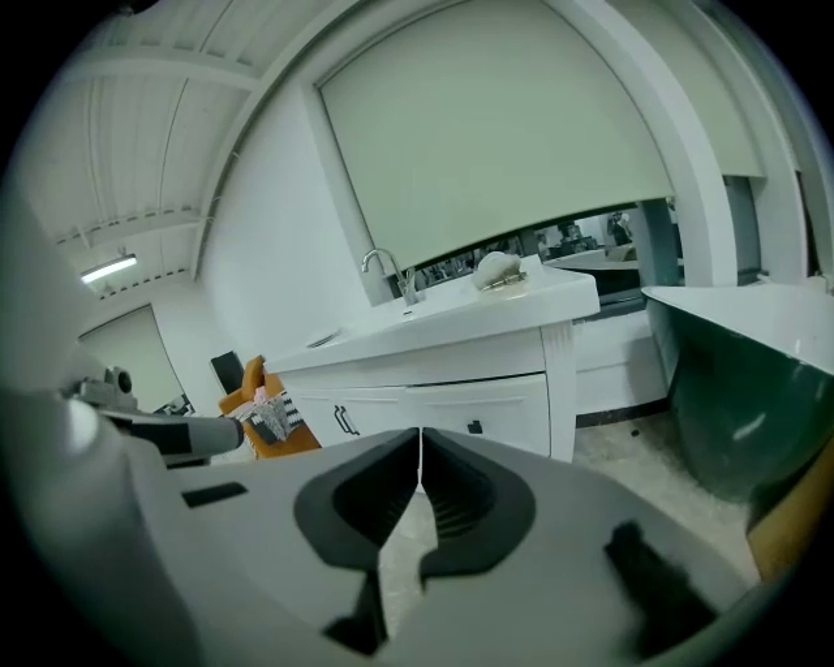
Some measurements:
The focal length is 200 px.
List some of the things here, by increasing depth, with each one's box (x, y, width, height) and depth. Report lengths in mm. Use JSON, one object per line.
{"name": "white vanity cabinet", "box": [293, 373, 257, 83], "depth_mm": 354}
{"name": "silver faucet", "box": [361, 249, 59, 56], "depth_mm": 799}
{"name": "orange chair", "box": [219, 356, 102, 103], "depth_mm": 1041}
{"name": "striped cloth", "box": [227, 391, 77, 61], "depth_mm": 1615}

